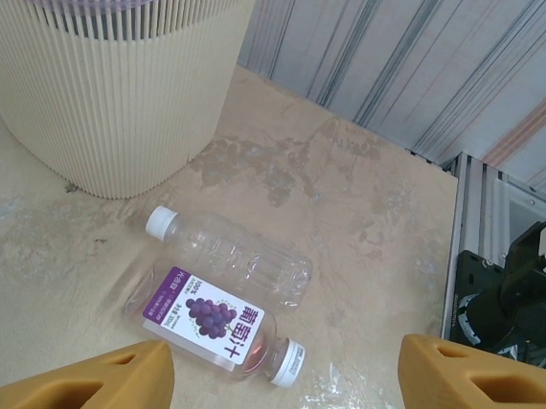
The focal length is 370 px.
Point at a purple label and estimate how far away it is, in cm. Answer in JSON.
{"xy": [178, 277], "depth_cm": 33.1}
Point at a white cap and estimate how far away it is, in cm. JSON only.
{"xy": [290, 367], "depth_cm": 31.7}
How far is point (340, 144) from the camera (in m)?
0.557
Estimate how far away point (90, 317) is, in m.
0.331
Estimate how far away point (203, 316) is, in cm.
32.0
